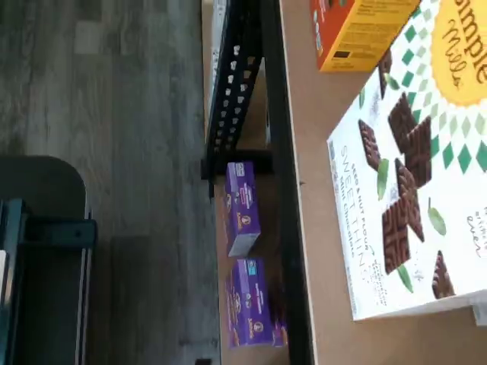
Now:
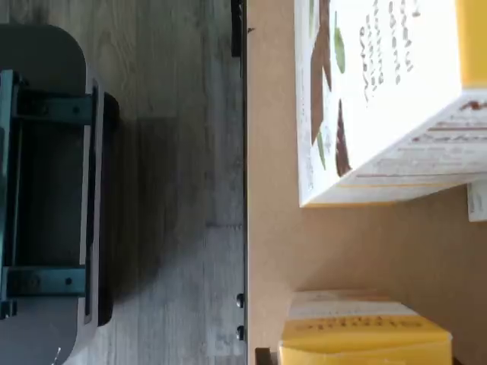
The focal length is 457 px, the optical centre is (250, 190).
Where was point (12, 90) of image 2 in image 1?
[20, 218]
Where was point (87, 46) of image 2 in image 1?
hidden
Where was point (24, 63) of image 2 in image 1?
[26, 191]
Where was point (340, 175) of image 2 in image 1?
[438, 297]
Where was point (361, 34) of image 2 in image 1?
[469, 220]
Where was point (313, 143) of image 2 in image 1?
[388, 272]
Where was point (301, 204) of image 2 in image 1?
[358, 318]
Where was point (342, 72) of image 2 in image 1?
[442, 234]
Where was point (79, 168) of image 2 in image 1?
[75, 290]
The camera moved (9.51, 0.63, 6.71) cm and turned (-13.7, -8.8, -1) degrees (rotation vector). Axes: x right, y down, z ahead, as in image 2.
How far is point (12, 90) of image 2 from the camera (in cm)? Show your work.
In image 1: (20, 218)
Lens distortion: small
Without the rotation = (20, 218) rotated by (13.7, 8.8, 1) degrees = (100, 106)
Disparity in x = 100 - 12 = 88 px
Pixels from centre = 100 - 250 = -150 px
Depth = (focal length * move right - pixels from centre * move ahead) / disparity = (457 * 9.51 - (-150) * 6.71) / 88 = (4346.07 - (-1006.5)) / 88 = 5352.57 / 88 = 60.8 cm
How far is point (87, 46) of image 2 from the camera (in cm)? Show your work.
In image 1: hidden, so can't triangulate
Depth ≈ 101.5 cm
